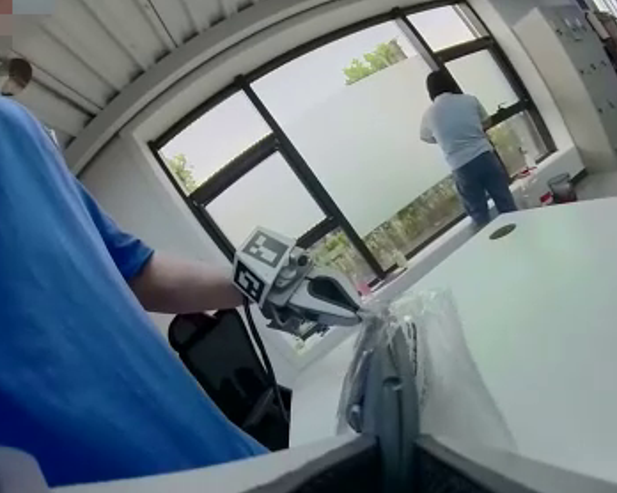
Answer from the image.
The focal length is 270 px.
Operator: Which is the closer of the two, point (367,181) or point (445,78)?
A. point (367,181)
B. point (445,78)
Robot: B
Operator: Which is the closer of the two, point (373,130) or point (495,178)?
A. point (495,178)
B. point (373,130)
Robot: A
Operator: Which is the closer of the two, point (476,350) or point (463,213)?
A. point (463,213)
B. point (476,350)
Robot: B
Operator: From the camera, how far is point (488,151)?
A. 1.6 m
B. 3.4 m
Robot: A
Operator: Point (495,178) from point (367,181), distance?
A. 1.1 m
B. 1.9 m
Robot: A
